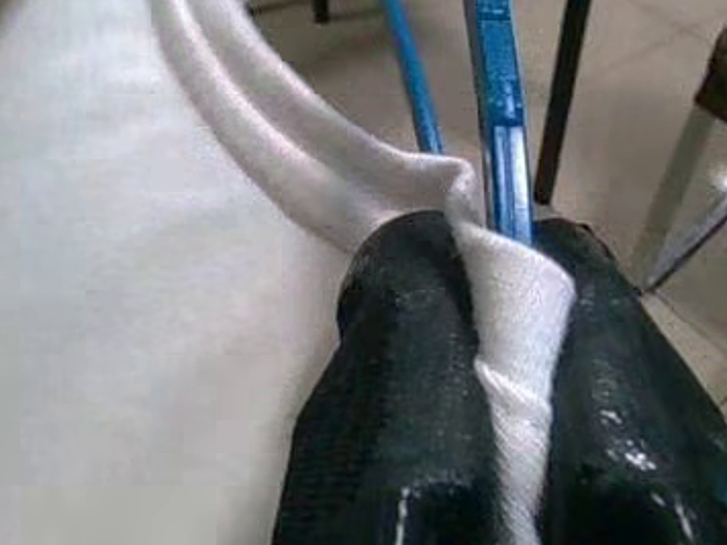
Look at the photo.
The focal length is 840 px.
<question>Tell me how far into the scene the spot at x=31, y=513 sits, measured from the camera. (in meters) Answer in JSON.</question>
<answer>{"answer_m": 0.114}</answer>
<question>Identify the one closer to the camera: the spot at x=395, y=248 or the spot at x=362, y=192. Answer in JSON.</question>
<answer>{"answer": "spot at x=395, y=248"}</answer>
<question>Any idea how far the spot at x=401, y=250 is from the spot at x=595, y=366 (meters)? Answer in JSON.</question>
<answer>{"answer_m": 0.021}</answer>
<question>In terms of distance to the camera, which is greater: the spot at x=401, y=250 or the spot at x=219, y=31? Answer in JSON.</question>
<answer>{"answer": "spot at x=219, y=31"}</answer>
<question>Which is nearest the camera out of the spot at x=595, y=366 and the spot at x=192, y=323? Answer in JSON.</question>
<answer>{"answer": "spot at x=595, y=366"}</answer>
